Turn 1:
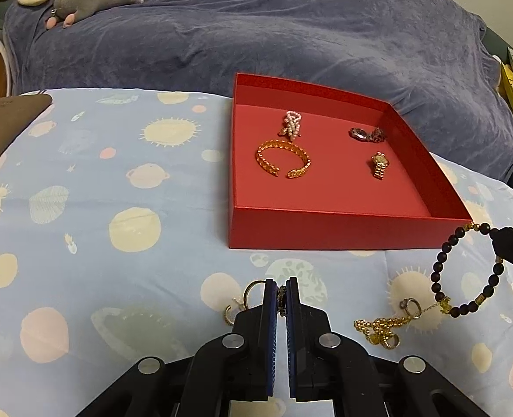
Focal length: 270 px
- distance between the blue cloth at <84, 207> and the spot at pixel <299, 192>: 0.21 m.
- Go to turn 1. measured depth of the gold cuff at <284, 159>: 0.30 m.
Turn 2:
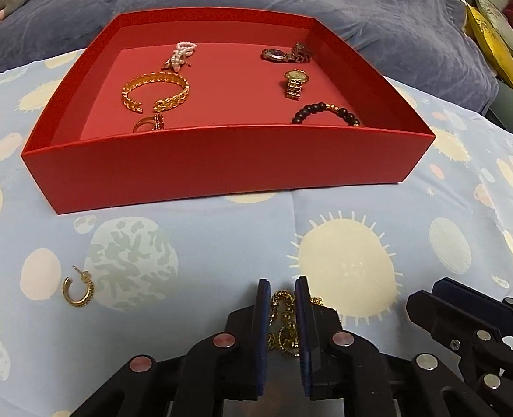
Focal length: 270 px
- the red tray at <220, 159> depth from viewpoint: 0.13 m.
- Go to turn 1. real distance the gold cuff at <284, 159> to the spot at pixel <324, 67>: 0.56 m.
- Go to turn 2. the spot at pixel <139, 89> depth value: 0.21 m.
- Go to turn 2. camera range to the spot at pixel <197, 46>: 0.27 m.
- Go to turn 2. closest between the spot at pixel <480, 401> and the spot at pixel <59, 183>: The spot at pixel <480, 401>.
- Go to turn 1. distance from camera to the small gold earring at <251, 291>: 0.19 m.
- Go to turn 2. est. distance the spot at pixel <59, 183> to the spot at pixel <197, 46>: 0.24 m.
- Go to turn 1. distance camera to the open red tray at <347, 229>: 0.20 m.
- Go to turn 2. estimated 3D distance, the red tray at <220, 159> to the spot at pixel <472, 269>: 0.19 m.
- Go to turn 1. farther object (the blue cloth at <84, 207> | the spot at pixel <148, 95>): The spot at pixel <148, 95>.
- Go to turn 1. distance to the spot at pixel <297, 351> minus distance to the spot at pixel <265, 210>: -0.11 m.
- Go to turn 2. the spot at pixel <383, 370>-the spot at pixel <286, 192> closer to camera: The spot at pixel <383, 370>.
